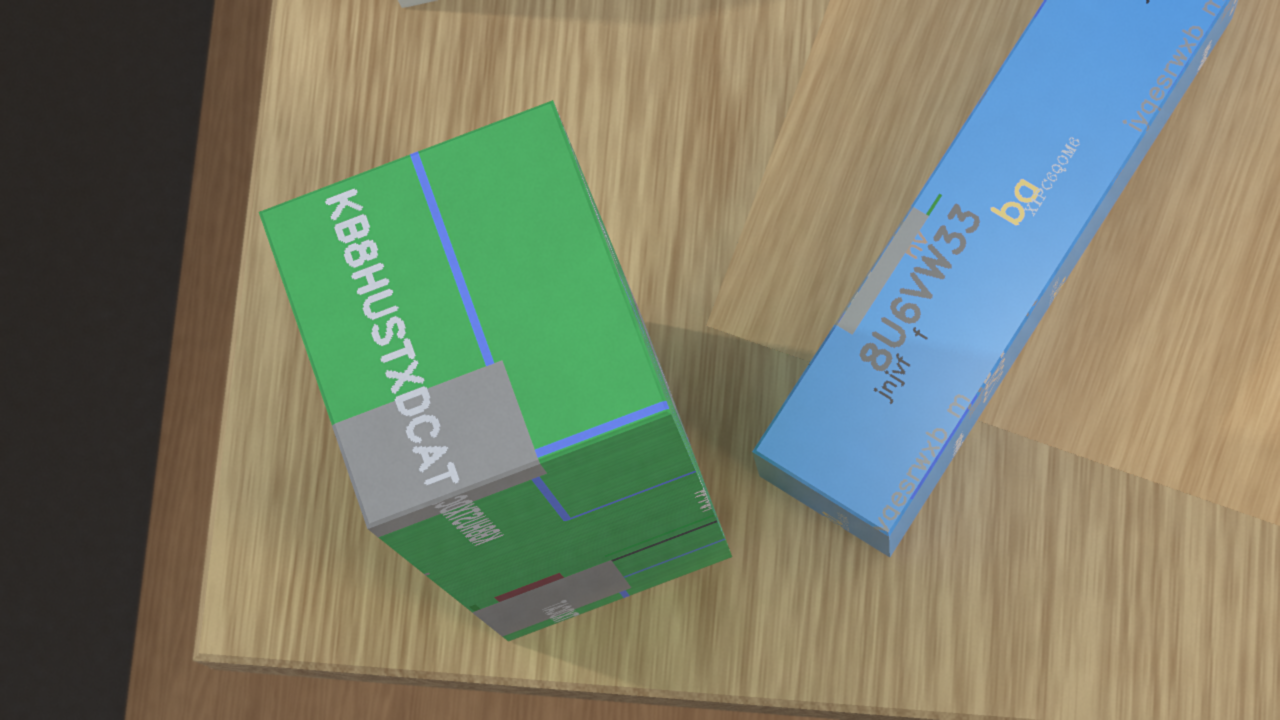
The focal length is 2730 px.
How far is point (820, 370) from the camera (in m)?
0.715
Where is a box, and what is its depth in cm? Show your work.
Position in the image: (495, 377)
Opposite edges: (338, 443), (645, 327)
Size in the image = √((645 - 338)² + (443 - 327)²) = 328 px
True size ≈ 6.7 cm
Distance from the camera = focal length · true size / size in the image = 2730 · 6.7 / 328 = 55.8 cm
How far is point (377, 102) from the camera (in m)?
0.784
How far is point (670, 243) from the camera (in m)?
0.767
